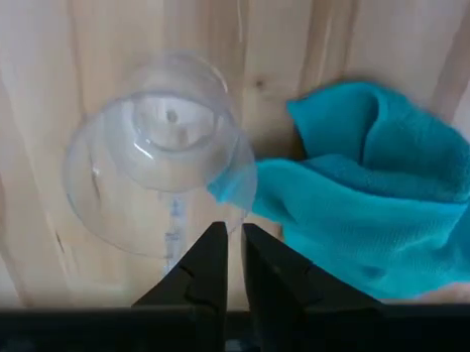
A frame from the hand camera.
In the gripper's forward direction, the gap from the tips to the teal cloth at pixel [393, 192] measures 6.9 cm.
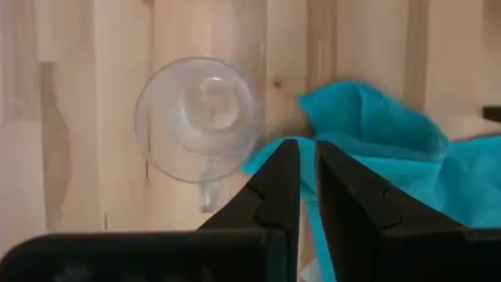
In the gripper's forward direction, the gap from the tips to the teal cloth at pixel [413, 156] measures 12.5 cm.
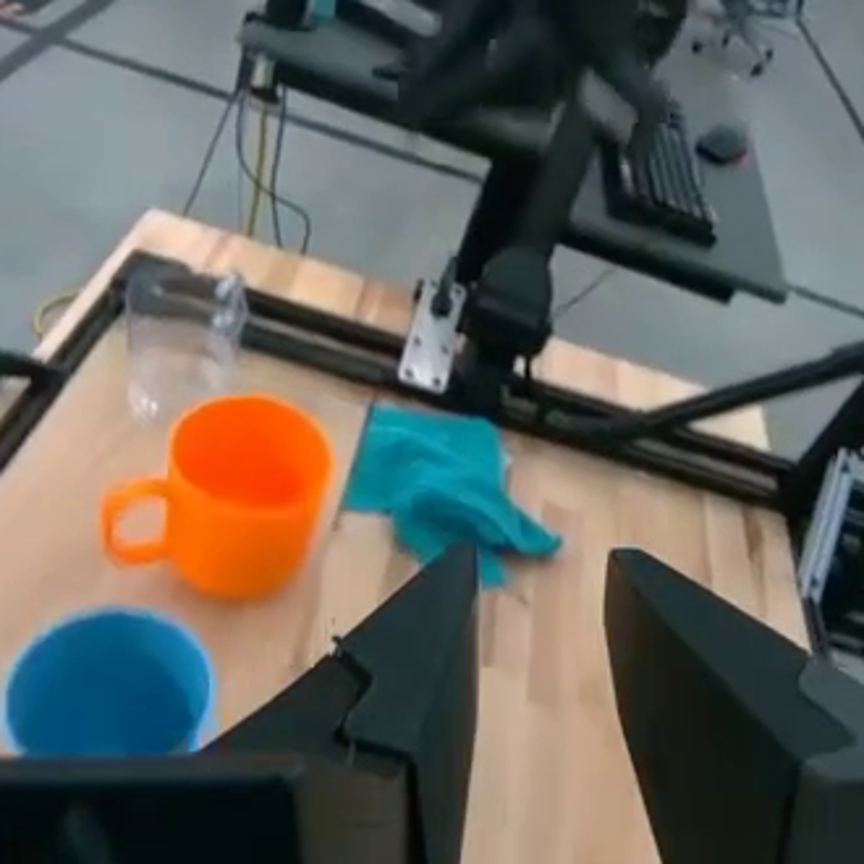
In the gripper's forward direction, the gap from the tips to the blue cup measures 21.6 cm.
